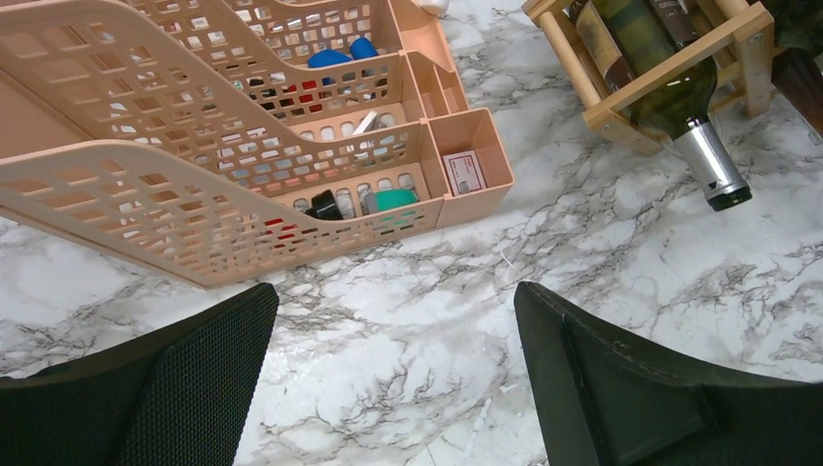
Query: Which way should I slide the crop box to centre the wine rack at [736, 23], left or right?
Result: Right.
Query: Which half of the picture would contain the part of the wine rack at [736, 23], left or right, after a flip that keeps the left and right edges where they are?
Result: Right.
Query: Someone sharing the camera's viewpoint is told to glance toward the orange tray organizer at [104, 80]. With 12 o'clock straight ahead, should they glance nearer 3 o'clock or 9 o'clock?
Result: 9 o'clock.
